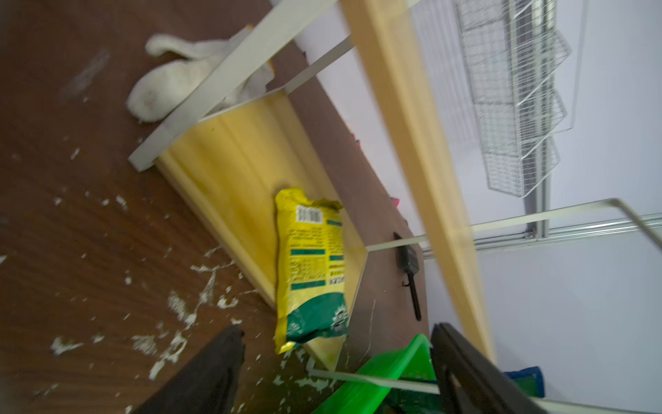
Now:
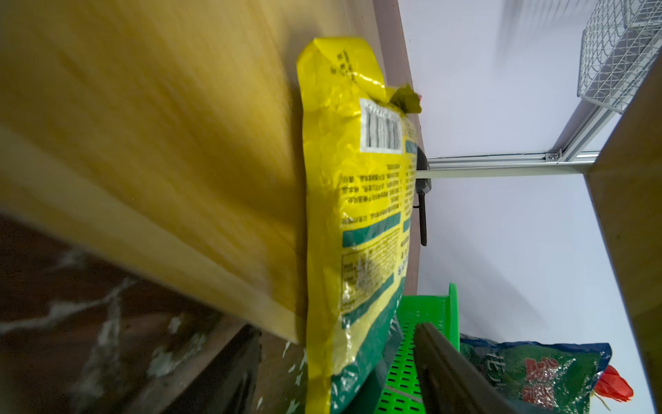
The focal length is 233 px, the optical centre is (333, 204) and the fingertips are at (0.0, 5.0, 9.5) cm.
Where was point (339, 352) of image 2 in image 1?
[289, 302]
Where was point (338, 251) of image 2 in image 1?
[288, 257]
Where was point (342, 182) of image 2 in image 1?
[289, 232]
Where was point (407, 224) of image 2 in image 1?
[334, 258]
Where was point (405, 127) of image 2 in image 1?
[328, 214]
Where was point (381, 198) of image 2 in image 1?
[308, 239]
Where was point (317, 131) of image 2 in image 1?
[281, 216]
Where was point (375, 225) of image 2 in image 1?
[306, 249]
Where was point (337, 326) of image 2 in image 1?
[288, 289]
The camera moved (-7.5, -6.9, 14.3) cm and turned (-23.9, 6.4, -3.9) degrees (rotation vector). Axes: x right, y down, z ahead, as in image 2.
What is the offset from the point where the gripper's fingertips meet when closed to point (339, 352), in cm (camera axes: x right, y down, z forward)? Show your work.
In image 1: (289, 302)
Lens distortion: small
Corrected for the turn = (289, 302) rotated by (23.9, -6.4, 3.9) degrees = (262, 197)
Parallax in y = 197 − 352 = -155 px
Pixels from centre = 197 − 204 = -7 px
Depth = (focal length × move down − pixels from centre × move ahead) ÷ parallax = (233 × (-6.9) − (-7) × 14.3) ÷ (-155) = (-1607.7 − (-100.1)) ÷ (-155) = -1507.6 ÷ (-155) = 9.7 cm
Right of the camera ≈ 0.2 cm
Down from the camera ≈ 5.8 cm
From the fingertips = (right, down, depth) − fingertips = (0.2, 5.8, 9.7) − (0.0, 5.0, 9.5) = (0.2, 0.8, 0.2) cm
Would closing now pinch that exact spot? yes
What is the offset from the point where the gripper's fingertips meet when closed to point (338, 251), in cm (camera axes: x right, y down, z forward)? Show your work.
In image 1: (288, 257)
Lens distortion: small
Corrected for the turn = (288, 257) rotated by (23.9, -6.4, 3.9) degrees = (260, 154)
Parallax in y = 154 − 251 = -97 px
Pixels from centre = 154 − 204 = -50 px
Depth = (focal length × move down − pixels from centre × move ahead) ÷ parallax = (233 × (-6.9) − (-50) × 14.3) ÷ (-97) = (-1607.7 − (-715)) ÷ (-97) = -892.7 ÷ (-97) = 9.2 cm
Right of the camera = (x − centre x) × depth ÷ focal length = (338 − 333) × 9.2 ÷ 233 = 0.2 cm
Down from the camera = (y − centre y) × depth ÷ focal length = (251 − 204) × 9.2 ÷ 233 = 1.9 cm
From the fingertips = (right, down, depth) − fingertips = (0.2, 1.9, 9.2) − (0.0, 5.0, 9.5) = (0.2, -3.1, -0.3) cm
Would closing now pinch that exact spot? no
